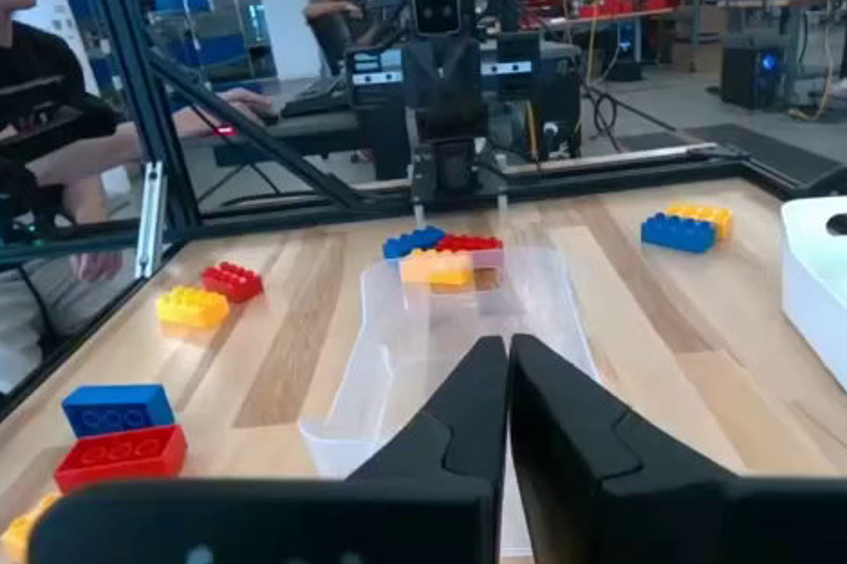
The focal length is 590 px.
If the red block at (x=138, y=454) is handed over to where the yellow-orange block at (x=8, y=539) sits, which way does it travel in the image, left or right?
left
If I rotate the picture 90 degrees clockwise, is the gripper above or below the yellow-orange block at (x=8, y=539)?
below
